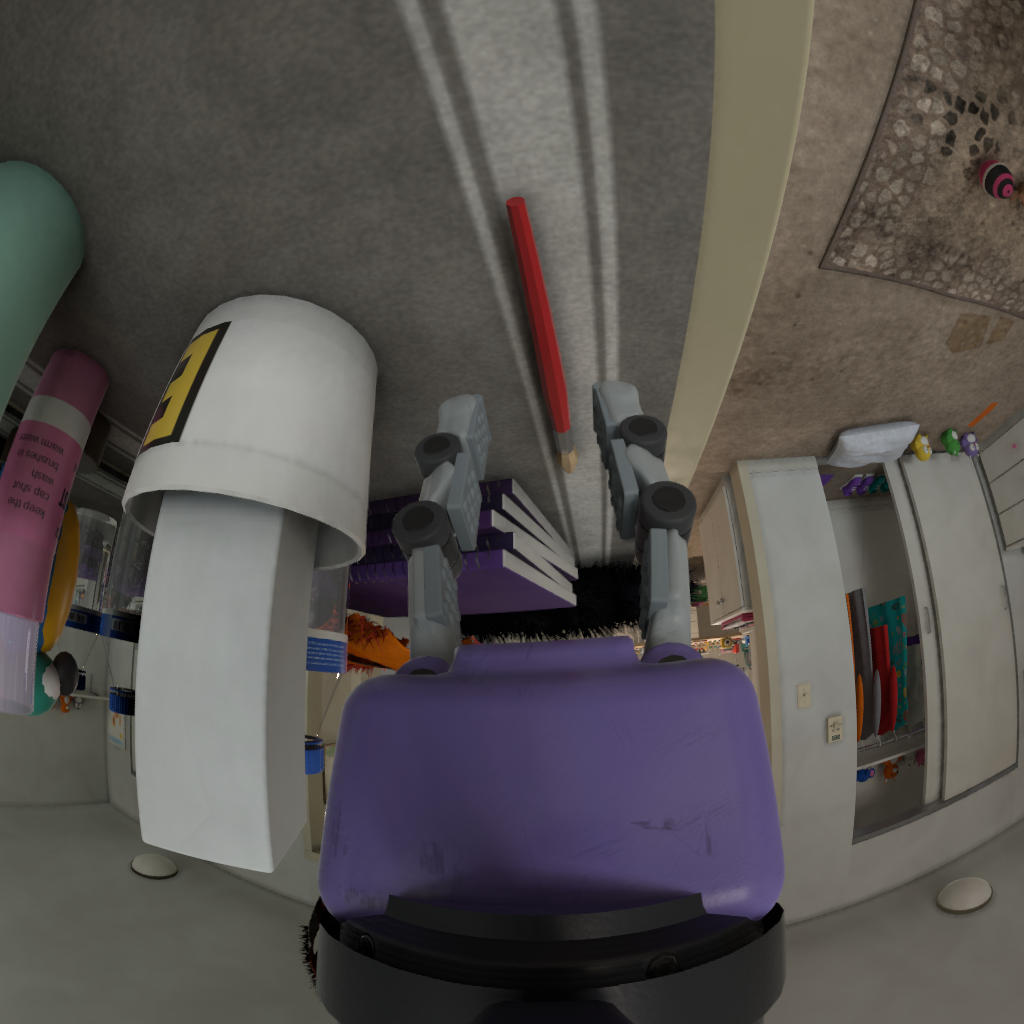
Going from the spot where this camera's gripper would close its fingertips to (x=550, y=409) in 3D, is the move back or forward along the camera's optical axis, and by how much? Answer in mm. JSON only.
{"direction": "forward", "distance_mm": 87}

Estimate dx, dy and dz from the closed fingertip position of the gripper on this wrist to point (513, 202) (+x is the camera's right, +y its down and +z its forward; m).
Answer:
(-0.008, -0.071, -0.017)

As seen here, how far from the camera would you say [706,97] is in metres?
0.076

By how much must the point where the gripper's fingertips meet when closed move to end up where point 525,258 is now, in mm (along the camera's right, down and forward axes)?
(-4, -61, 2)

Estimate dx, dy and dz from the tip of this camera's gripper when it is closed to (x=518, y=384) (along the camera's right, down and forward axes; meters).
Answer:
(-0.005, -0.040, 0.082)

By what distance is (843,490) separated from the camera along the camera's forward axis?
2.335 meters

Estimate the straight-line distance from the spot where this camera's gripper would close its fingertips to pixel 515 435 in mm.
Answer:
129

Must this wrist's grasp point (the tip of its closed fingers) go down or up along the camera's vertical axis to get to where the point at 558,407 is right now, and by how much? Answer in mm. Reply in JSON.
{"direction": "up", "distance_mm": 28}

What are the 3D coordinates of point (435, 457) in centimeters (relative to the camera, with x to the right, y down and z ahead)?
(-2.0, -1.4, 11.3)

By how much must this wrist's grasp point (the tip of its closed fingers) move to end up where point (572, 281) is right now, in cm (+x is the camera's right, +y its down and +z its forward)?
(1.4, -6.3, 2.1)

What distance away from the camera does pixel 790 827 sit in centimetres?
141.6

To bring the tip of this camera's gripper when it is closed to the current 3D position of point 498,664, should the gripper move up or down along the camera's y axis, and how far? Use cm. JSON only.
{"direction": "down", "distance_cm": 4.5}

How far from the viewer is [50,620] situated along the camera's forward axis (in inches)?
5.98

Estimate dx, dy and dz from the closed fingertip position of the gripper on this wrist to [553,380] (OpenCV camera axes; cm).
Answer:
(1.0, -3.6, 6.2)

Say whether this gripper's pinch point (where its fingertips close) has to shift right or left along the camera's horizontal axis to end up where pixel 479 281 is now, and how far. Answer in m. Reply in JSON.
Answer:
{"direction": "left", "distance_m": 0.020}

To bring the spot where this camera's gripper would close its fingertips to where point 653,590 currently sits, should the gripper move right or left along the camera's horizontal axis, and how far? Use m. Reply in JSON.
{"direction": "right", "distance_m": 0.018}

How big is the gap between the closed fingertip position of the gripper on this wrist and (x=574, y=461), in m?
0.141

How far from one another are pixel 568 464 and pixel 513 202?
170mm
